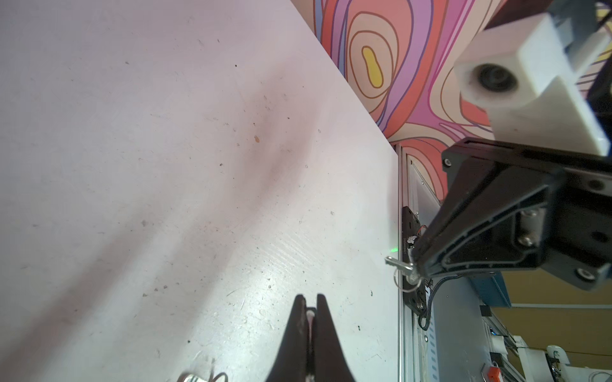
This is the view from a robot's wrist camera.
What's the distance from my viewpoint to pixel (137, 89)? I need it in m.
0.170 m.
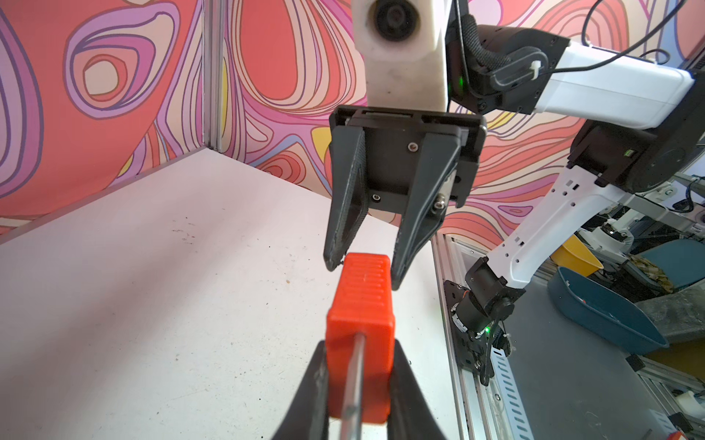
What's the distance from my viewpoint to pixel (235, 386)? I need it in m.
0.313 m.
